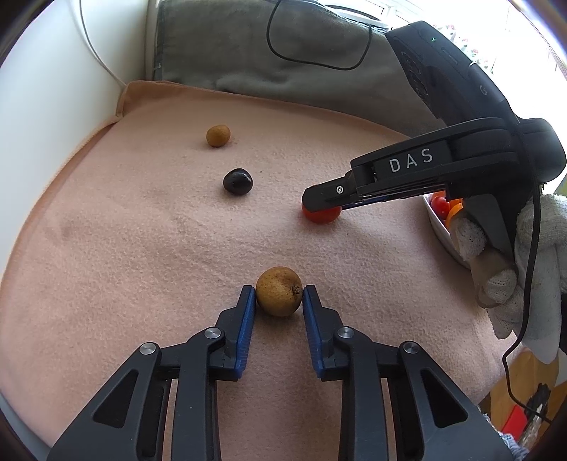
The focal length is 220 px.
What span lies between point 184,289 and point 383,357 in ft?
0.362

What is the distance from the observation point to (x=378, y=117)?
1.057 feet

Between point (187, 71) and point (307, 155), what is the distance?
0.838 ft

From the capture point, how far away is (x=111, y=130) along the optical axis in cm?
20.4

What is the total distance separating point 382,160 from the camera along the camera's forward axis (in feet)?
0.285

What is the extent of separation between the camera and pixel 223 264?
0.135 meters

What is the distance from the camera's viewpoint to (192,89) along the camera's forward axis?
268mm

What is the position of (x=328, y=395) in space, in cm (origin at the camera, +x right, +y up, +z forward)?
(2.7, -8.9, 9.5)

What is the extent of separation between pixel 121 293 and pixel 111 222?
62 millimetres

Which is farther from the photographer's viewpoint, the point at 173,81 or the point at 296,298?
the point at 173,81

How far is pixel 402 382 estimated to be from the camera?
0.054 m

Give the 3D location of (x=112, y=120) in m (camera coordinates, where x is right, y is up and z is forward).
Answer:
(-0.240, 0.164, 0.211)

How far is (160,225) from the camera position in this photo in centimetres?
14.1

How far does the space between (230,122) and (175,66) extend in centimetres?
16.8

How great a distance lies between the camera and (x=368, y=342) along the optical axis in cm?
7.1

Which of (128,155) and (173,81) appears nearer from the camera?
(128,155)

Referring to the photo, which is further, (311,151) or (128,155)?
(311,151)

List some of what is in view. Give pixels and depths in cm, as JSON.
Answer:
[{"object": "dark fruit", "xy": [237, 181], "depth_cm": 17.1}, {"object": "speckled tan fruit", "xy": [279, 291], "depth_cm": 10.9}, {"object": "red tomato", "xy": [321, 214], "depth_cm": 16.6}, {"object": "pink blanket", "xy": [142, 266], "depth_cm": 11.9}]
